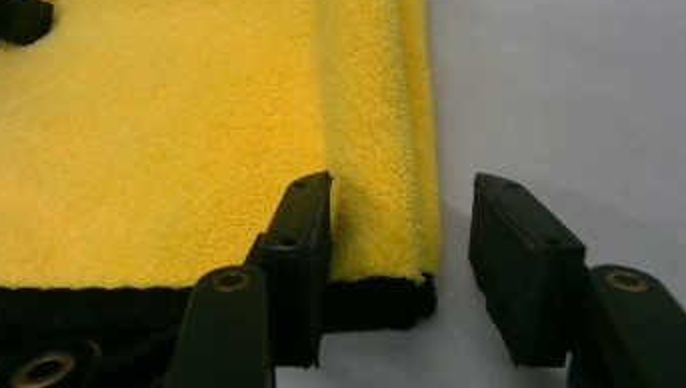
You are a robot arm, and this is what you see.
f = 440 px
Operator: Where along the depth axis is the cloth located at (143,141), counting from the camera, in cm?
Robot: about 14.9 cm
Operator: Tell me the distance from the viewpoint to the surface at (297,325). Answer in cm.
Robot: about 7.4 cm
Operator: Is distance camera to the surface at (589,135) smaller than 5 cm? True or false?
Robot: false
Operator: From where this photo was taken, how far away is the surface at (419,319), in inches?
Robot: about 4.2 in
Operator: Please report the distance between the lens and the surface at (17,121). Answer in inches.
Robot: about 6.7 in
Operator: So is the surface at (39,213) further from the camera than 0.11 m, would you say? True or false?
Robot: true
